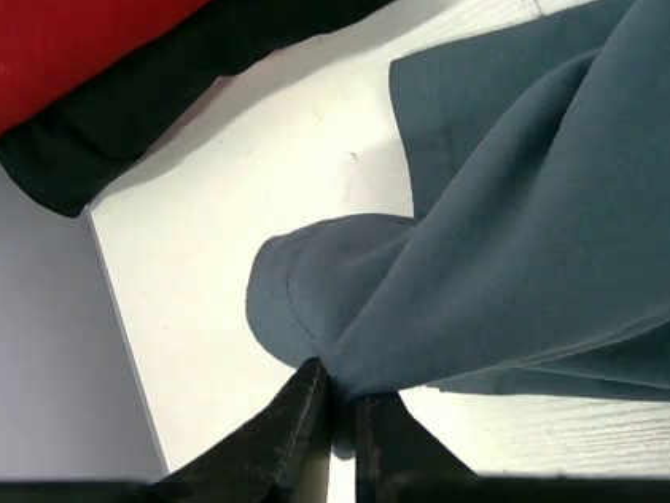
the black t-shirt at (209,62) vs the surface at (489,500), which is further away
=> The black t-shirt at (209,62).
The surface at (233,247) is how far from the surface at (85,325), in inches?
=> 6.5 in.
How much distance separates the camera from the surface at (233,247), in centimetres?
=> 33.3 cm.
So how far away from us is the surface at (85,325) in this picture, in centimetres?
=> 43.6 cm.
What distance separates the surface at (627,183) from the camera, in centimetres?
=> 16.7 cm.
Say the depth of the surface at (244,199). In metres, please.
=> 0.325 m.
